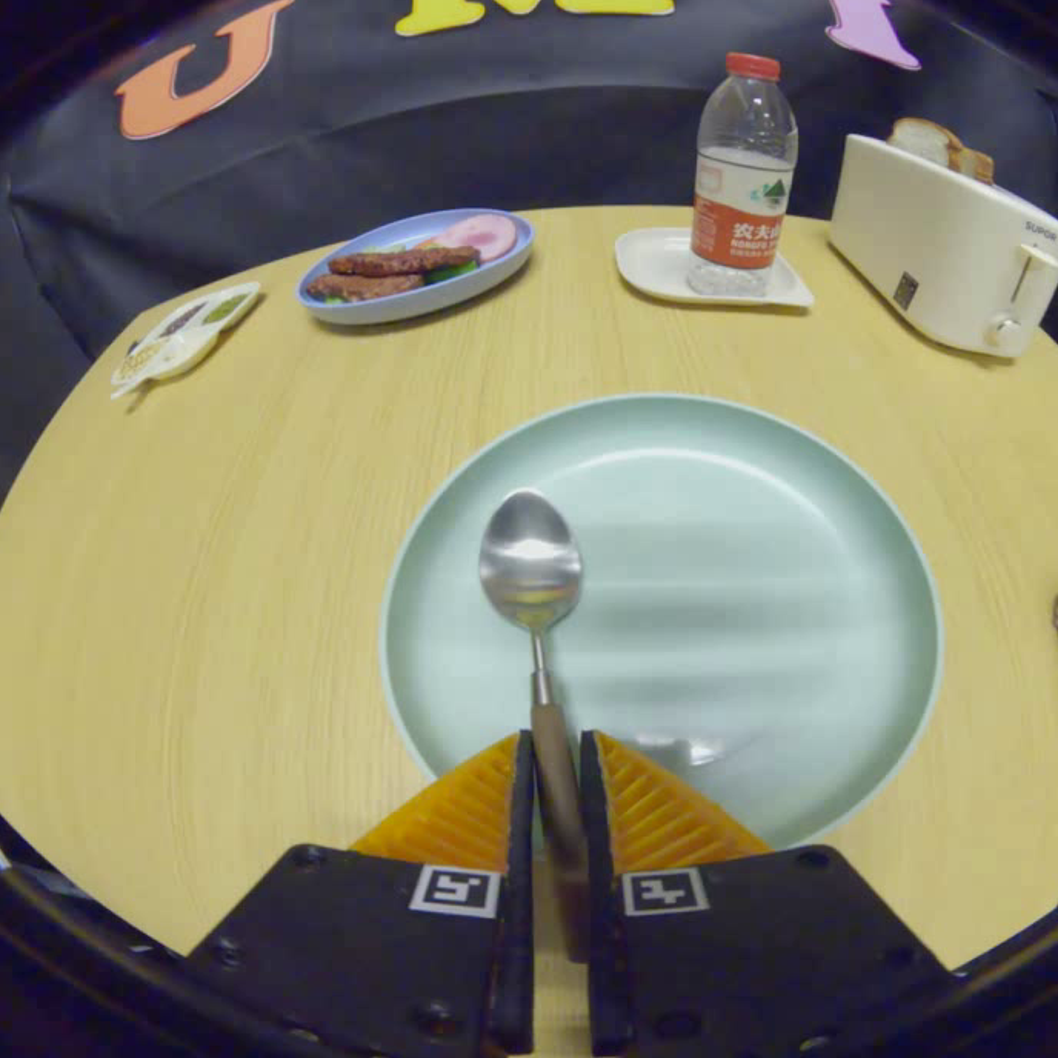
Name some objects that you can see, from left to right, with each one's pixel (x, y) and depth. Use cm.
- brown sausage: [326, 286]; 32.4 cm
- blue oval plate: [408, 231]; 39.2 cm
- white square plate: [654, 262]; 35.0 cm
- light green plate: [754, 615]; 18.5 cm

